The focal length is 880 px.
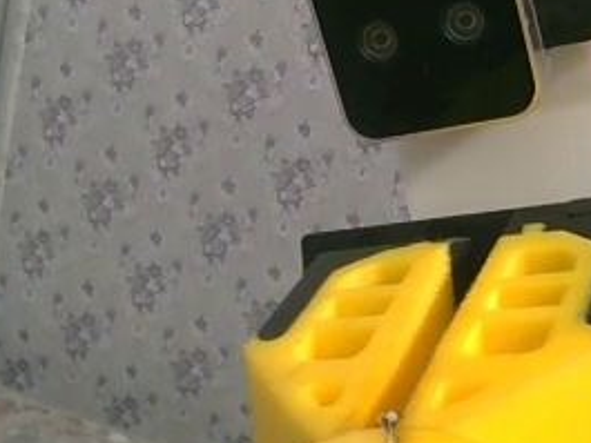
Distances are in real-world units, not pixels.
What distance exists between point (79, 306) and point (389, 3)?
722 mm

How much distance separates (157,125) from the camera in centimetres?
78.8

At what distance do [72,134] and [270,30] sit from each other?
0.215m

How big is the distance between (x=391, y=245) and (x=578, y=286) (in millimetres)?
45

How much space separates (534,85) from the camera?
0.168m

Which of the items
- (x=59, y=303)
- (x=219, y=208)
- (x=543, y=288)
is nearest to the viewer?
(x=543, y=288)

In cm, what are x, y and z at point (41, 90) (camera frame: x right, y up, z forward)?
(-23.2, 12.2, 81.9)

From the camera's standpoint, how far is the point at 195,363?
816 millimetres

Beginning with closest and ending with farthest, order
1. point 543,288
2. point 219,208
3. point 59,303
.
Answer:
point 543,288
point 219,208
point 59,303

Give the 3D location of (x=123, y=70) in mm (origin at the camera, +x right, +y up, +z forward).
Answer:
(-152, 136, 789)

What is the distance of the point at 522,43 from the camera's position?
0.541 ft

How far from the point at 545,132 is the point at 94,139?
0.678m

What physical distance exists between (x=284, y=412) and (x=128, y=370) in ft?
2.455

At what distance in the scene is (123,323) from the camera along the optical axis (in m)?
0.834

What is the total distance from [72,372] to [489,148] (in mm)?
742

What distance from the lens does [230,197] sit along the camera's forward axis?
777mm

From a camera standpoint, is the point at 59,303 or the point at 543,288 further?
the point at 59,303

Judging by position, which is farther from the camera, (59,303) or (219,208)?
(59,303)

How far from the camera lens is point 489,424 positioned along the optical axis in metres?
0.102

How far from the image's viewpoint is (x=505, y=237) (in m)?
0.150

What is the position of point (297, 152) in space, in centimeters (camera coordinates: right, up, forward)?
(0.3, 6.0, 75.0)

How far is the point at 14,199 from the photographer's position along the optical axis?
0.849 metres
